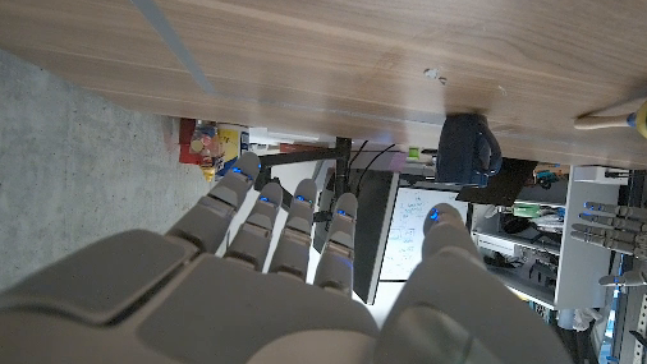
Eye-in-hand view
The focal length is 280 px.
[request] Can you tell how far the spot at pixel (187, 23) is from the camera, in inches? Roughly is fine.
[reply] ~11 in
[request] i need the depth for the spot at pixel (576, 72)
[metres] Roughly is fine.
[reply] ~0.27 m
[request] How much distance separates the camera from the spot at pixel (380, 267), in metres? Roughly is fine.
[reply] ~0.80 m
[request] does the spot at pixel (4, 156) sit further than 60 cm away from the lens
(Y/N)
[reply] N
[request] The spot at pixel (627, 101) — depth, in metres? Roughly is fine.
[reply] ~0.33 m
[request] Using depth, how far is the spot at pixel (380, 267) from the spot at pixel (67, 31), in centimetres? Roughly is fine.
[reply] ~75 cm
